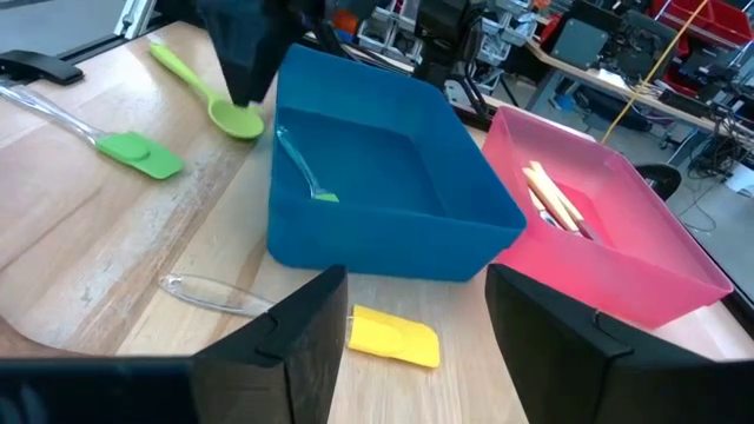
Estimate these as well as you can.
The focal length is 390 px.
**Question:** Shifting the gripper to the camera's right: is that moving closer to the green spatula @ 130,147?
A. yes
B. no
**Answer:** B

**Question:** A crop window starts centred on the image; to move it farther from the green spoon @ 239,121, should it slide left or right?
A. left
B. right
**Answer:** B

